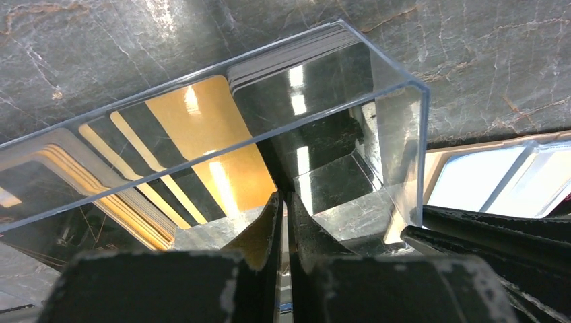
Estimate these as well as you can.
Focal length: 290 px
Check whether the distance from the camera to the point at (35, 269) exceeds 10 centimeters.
yes
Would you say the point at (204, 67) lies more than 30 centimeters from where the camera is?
no
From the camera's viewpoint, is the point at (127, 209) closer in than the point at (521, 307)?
no
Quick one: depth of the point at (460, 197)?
roughly 21.4 centimeters
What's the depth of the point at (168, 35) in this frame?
roughly 11.6 centimeters
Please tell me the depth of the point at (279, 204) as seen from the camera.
roughly 12.3 centimeters
